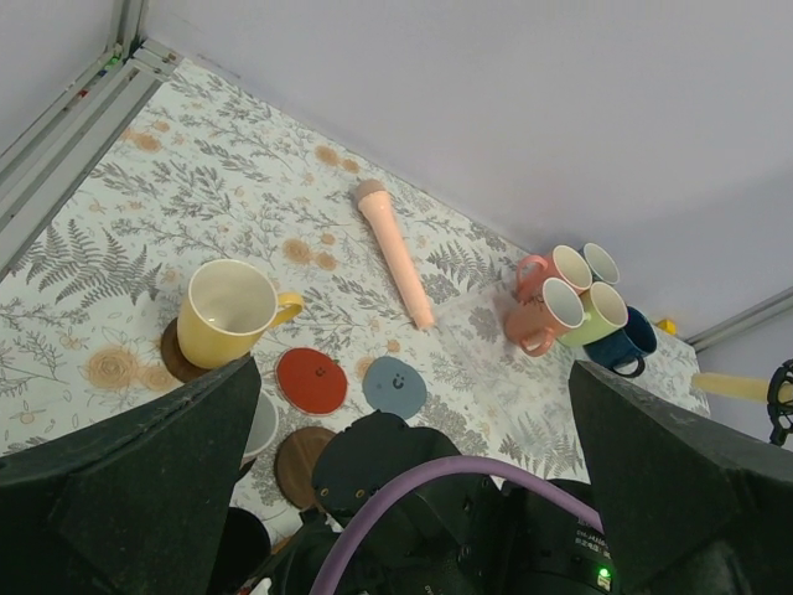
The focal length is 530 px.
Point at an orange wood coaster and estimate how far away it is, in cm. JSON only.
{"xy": [302, 446], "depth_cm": 55.8}
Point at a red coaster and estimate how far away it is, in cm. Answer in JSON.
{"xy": [314, 383], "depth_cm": 60.6}
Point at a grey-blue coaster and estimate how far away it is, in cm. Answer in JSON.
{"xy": [393, 383], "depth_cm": 66.8}
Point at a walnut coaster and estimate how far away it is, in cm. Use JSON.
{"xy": [171, 358], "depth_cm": 52.9}
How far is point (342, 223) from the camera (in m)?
0.761
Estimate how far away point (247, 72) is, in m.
0.780
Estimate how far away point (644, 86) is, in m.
0.735
